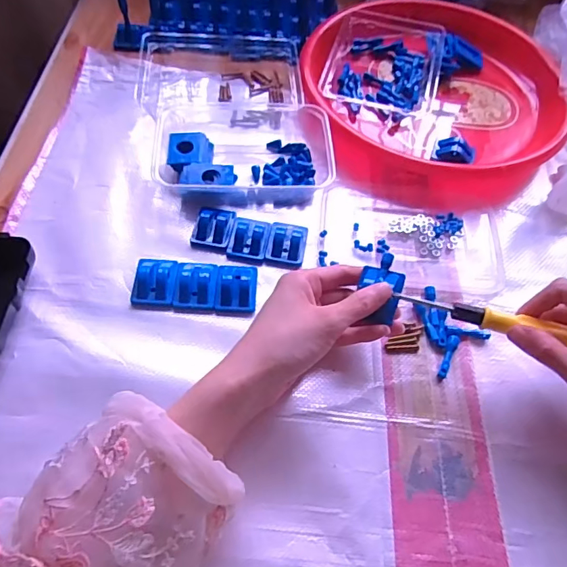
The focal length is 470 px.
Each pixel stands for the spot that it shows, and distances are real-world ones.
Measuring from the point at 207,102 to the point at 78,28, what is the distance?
0.713 ft

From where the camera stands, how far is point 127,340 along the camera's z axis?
1.226 feet

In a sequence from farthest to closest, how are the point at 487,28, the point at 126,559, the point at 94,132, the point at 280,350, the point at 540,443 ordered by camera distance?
the point at 487,28, the point at 94,132, the point at 540,443, the point at 280,350, the point at 126,559

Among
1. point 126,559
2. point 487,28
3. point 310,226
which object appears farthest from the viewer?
point 487,28

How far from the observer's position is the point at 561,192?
46.8 cm

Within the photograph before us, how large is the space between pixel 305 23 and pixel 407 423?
1.707 ft

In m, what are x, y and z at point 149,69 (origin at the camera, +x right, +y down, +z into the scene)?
(-0.156, -0.249, 0.563)

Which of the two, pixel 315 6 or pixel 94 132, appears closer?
pixel 94 132

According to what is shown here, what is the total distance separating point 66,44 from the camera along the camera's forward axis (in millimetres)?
590

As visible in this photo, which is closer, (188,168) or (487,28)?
(188,168)

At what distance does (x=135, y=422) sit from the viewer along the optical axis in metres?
0.26

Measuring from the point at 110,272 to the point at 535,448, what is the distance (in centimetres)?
36.9

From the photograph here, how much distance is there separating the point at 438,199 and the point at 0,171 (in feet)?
1.42

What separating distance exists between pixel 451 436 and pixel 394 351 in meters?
0.08

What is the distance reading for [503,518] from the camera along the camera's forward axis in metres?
0.32

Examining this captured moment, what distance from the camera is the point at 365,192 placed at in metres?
0.48

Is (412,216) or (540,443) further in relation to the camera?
(412,216)

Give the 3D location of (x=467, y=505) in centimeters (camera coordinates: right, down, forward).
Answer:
(12.8, 15.3, 32.1)

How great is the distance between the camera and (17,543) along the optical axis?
25.0 centimetres

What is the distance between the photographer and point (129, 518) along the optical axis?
244mm

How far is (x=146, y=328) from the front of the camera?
38.2 cm

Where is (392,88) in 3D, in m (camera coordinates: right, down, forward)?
(0.129, -0.227, 0.560)

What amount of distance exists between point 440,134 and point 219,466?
19.84 inches
